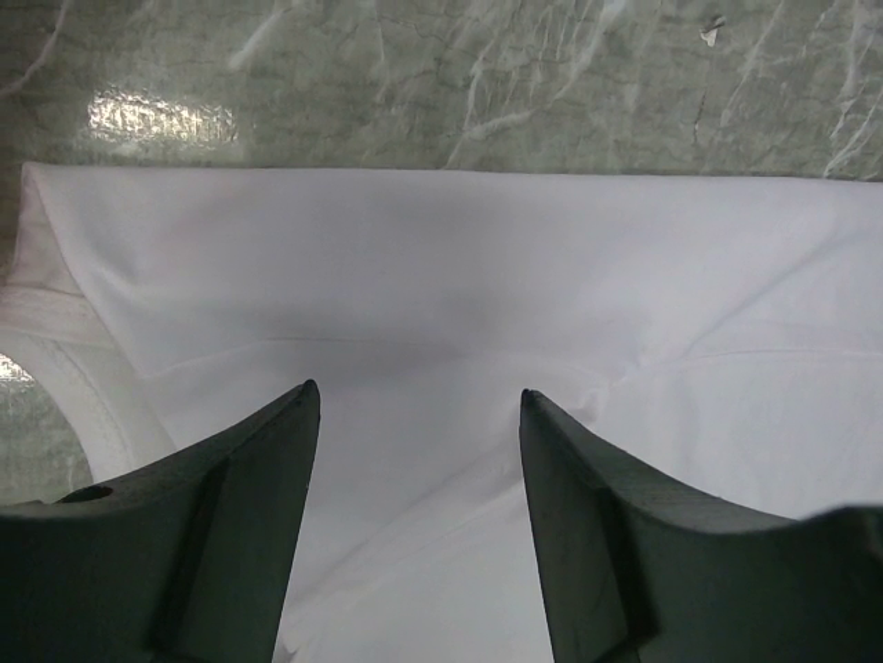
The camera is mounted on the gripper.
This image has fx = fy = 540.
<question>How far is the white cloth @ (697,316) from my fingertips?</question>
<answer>179 mm.</answer>
